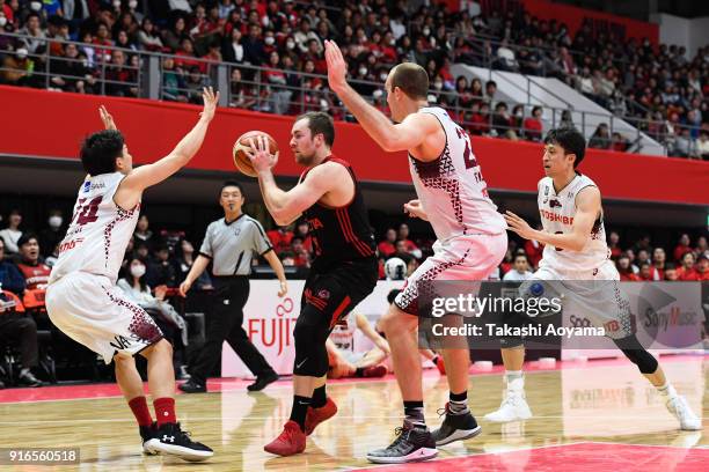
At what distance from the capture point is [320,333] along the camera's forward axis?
6.60m

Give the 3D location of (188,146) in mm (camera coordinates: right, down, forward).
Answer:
(-1012, -546, 6488)

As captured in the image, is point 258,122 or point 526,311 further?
point 258,122

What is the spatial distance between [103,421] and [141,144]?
802 centimetres

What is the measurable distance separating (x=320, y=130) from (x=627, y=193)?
17.7 meters

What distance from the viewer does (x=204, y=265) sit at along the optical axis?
38.6 feet

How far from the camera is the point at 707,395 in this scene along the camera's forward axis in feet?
35.7

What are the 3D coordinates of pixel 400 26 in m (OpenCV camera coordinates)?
(1.09, -5.03, 25.48)

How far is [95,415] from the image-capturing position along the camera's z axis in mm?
9195

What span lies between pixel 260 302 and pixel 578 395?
470 centimetres

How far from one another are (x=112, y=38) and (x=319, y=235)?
11954 mm

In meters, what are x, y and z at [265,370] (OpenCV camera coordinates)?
(-1.00, 1.53, 12.05)

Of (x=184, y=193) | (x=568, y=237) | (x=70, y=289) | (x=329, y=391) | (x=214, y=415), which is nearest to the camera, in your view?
(x=70, y=289)

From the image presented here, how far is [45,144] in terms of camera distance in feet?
49.6

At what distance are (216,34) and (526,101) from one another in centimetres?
974

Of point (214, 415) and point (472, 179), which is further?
point (214, 415)

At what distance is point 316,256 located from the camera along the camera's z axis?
683cm

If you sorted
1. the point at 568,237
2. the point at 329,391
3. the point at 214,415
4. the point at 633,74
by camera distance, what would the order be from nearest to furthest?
the point at 568,237 → the point at 214,415 → the point at 329,391 → the point at 633,74

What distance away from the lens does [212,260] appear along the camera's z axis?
12.1 meters

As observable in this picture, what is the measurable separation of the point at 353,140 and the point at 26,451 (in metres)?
12.7

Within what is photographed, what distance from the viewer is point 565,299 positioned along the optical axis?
8367mm

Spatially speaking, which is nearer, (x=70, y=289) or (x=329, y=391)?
(x=70, y=289)

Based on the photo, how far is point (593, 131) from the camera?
26672 millimetres
